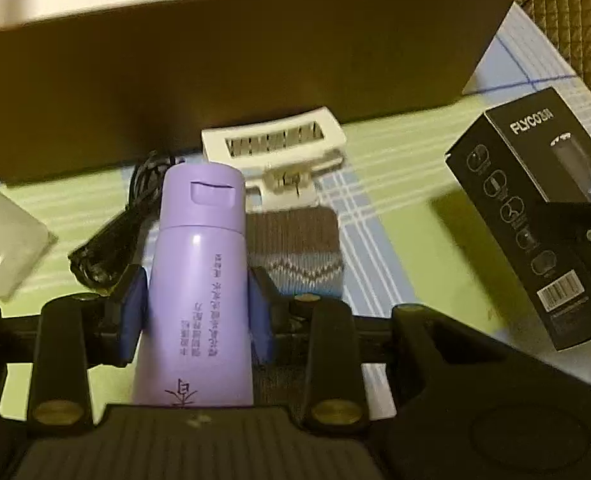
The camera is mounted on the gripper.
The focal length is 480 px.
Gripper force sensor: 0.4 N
Estimate, in the real 3D scene, the distance from the purple bottle located at (198, 267) to the brown cardboard box located at (211, 75). 0.134 metres
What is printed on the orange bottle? The bottle is purple; it has vertical lines of dark characters.
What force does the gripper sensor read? The gripper force sensor reads 0.4 N.
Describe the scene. A black gripper is around a light purple bottle above a green, white and blue patterned cloth. Behind it are a white plastic item, a dark bundled cord and a grey-brown patterned item, with a large brown box along the top. A black box with a barcode sits at the right, and part of a pale object shows at the left edge.
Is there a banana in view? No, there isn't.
